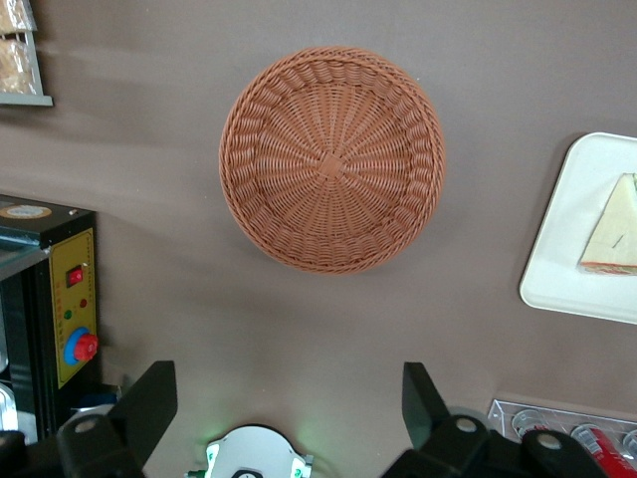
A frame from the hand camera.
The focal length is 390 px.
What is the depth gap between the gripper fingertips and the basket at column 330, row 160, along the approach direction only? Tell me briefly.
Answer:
The approach-axis offset between the TCP and the basket at column 330, row 160 is 15.8 in.
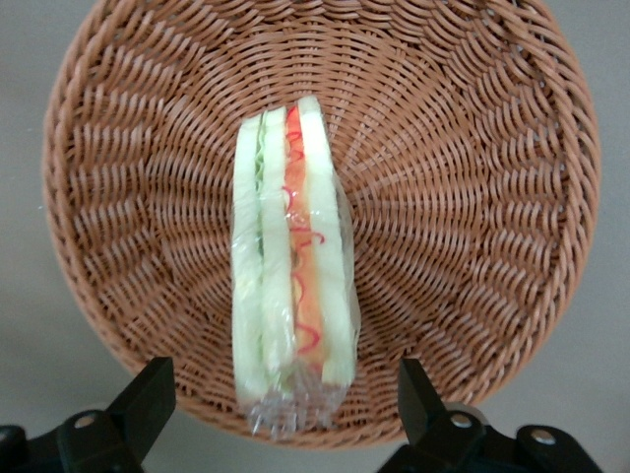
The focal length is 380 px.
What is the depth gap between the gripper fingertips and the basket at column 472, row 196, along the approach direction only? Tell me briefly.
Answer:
The approach-axis offset between the TCP and the basket at column 472, row 196 is 3.2 in.
